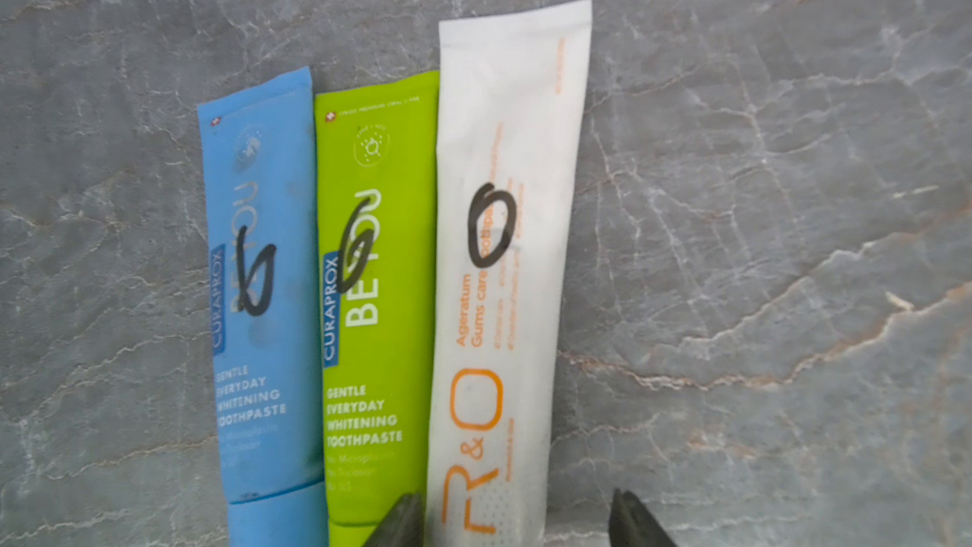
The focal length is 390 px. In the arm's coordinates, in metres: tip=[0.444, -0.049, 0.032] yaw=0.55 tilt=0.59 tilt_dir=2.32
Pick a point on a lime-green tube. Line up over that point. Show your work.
Lime-green tube: at (374, 123)
Spot straight below the gripper: (515, 509)
Gap right in the picture ≈ -0.049 m
Gap up in the picture ≈ 0.105 m
Picture right, in the arm's axes = (cos(yaw), sin(yaw)) = (cos(0.55), sin(0.55)) = (0.853, 0.523)
Picture up, in the arm's axes = (-sin(yaw), cos(yaw)) = (-0.523, 0.853)
Move = gap right × picture right + gap up × picture up = -0.049 × (0.853, 0.523) + 0.105 × (-0.523, 0.853) = (-0.097, 0.064) m
Goal = tip + move = (0.444, -0.049) + (-0.097, 0.064) = (0.347, 0.015) m
Length of the move = √((-0.097)² + 0.064²) = 0.116 m
Lined up already (within 0.02 m)? 0.116 ≥ 0.02, so no
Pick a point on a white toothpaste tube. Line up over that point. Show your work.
White toothpaste tube: at (516, 58)
Spot straight below the gripper: (515, 509)
Gap right in the picture ≈ -0.001 m
Gap up in the picture ≈ 0.119 m
Picture right, in the arm's axes = (cos(yaw), sin(yaw)) = (cos(0.55), sin(0.55)) = (0.853, 0.523)
Picture up, in the arm's axes = (-sin(yaw), cos(yaw)) = (-0.523, 0.853)
Move = gap right × picture right + gap up × picture up = -0.001 × (0.853, 0.523) + 0.119 × (-0.523, 0.853) = (-0.063, 0.101) m
Goal = tip + move = (0.444, -0.049) + (-0.063, 0.101) = (0.381, 0.052) m
Length of the move = √((-0.063)² + 0.101²) = 0.119 m
Lined up already (within 0.02 m)? 0.119 ≥ 0.02, so no
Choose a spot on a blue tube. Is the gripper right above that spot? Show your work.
Blue tube: at (254, 125)
Spot straight below the gripper: (515, 509)
Gap right in the picture ≈ -0.093 m
Gap up in the picture ≈ 0.107 m
Picture right, in the arm's axes = (cos(yaw), sin(yaw)) = (cos(0.55), sin(0.55)) = (0.853, 0.523)
Picture up, in the arm's axes = (-sin(yaw), cos(yaw)) = (-0.523, 0.853)
Move = gap right × picture right + gap up × picture up = -0.093 × (0.853, 0.523) + 0.107 × (-0.523, 0.853) = (-0.135, 0.043) m
Goal = tip + move = (0.444, -0.049) + (-0.135, 0.043) = (0.309, -0.006) m
Length of the move = √((-0.135)² + 0.043²) = 0.142 m
Lined up (within 0.02 m)? 0.142 ≥ 0.02, so no
